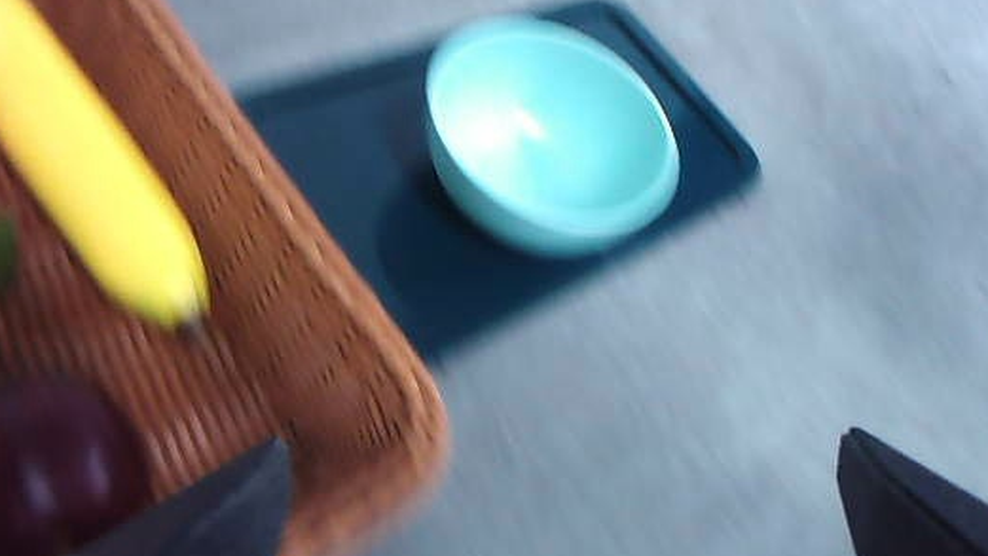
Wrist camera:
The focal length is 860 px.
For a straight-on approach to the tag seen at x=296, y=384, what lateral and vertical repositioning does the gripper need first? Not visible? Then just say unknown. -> unknown
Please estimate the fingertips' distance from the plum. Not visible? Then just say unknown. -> 19.2 centimetres.
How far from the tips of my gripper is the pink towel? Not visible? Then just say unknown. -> unknown
